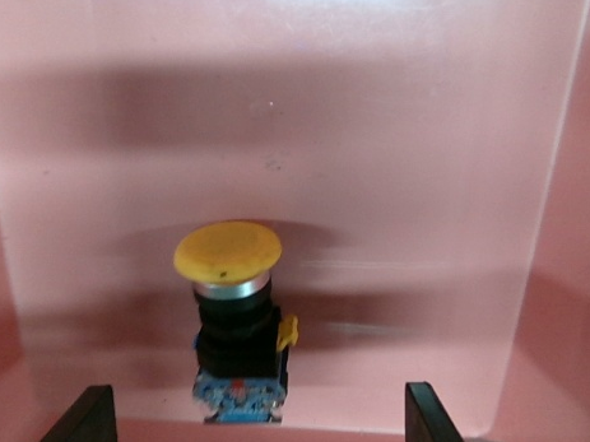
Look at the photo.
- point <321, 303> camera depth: 21 centimetres
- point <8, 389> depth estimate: 22 centimetres
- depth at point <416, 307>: 21 centimetres
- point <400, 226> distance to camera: 19 centimetres
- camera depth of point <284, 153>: 19 centimetres
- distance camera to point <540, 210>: 18 centimetres
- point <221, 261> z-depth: 17 centimetres
